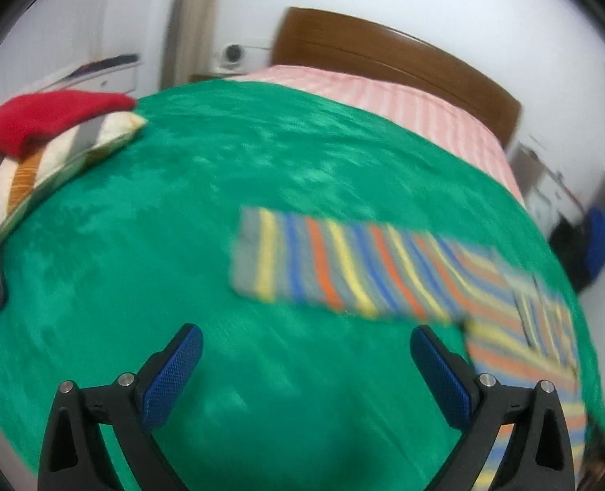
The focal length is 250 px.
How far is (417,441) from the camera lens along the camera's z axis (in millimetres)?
130

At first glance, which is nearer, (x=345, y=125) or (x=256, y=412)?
(x=256, y=412)

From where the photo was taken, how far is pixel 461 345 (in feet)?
0.662

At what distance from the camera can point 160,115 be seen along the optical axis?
42.6 centimetres

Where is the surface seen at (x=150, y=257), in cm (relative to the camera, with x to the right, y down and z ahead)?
(-13.7, 1.0, 19.2)

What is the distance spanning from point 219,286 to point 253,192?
13.9cm

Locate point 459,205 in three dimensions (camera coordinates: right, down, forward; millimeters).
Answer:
(346, -90, 460)

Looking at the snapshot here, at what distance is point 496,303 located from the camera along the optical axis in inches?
10.02

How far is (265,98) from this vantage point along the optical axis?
673 millimetres

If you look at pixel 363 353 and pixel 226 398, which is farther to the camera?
pixel 363 353

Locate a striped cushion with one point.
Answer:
[66,158]

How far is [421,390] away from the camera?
0.164m

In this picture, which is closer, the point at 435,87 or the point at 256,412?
the point at 256,412

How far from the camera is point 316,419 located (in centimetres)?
13.6

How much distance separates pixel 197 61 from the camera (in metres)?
1.365

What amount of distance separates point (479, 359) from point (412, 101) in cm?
143.3

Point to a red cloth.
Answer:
(46, 114)

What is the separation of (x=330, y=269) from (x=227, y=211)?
127 millimetres

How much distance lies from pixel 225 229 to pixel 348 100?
1.146 meters
